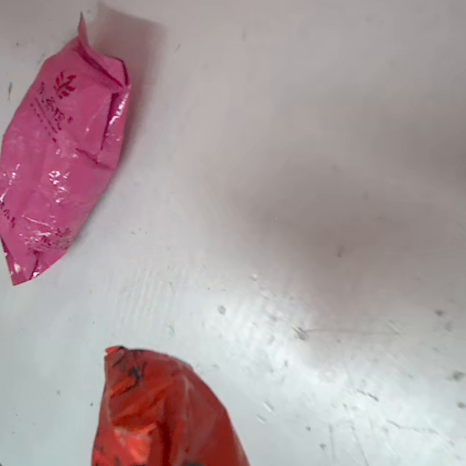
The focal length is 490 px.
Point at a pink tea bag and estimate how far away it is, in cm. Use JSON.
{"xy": [62, 139], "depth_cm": 23.4}
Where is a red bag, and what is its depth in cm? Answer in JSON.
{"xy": [164, 420], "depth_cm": 9.6}
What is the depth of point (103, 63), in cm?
22.5
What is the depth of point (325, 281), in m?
0.194
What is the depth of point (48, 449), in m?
0.307
